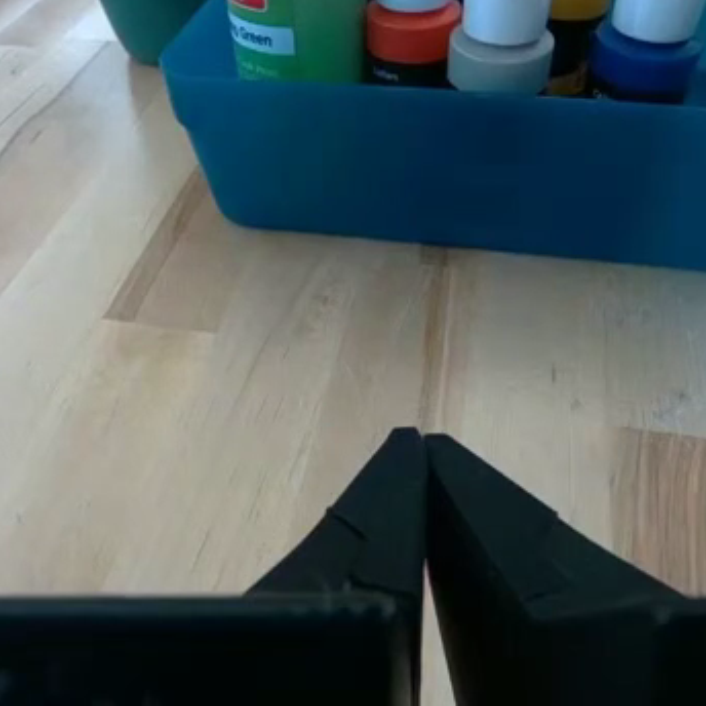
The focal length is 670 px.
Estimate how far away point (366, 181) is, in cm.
24.1
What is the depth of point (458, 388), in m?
0.217
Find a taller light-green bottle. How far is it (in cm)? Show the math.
Location: (294, 15)
Endpoints: (230, 25), (364, 25)
Size in the image = 364 − 230 = 134 px
True size ≈ 4.6 cm
Depth = focal length × true size / size in the image = 670 × 4.6 / 134 = 23.0 cm
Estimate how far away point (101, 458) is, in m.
0.202
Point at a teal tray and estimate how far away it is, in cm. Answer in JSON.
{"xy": [563, 163], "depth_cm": 22.0}
